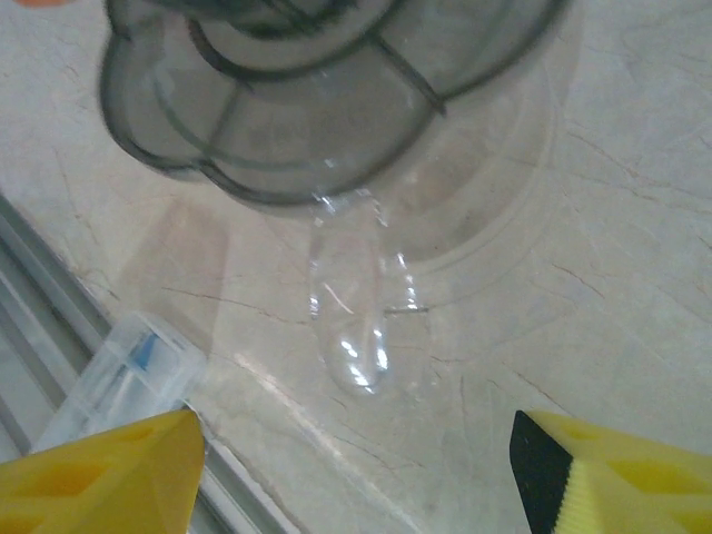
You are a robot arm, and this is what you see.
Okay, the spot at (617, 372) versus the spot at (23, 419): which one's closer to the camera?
Between the spot at (617, 372) and the spot at (23, 419), the one closer to the camera is the spot at (617, 372).
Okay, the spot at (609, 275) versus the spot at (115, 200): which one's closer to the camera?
Between the spot at (609, 275) and the spot at (115, 200), the one closer to the camera is the spot at (609, 275).
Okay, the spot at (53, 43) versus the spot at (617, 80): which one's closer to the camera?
Between the spot at (53, 43) and the spot at (617, 80), the one closer to the camera is the spot at (617, 80).
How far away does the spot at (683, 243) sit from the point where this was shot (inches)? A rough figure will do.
The distance between the lens and the spot at (683, 243) is 5 in.
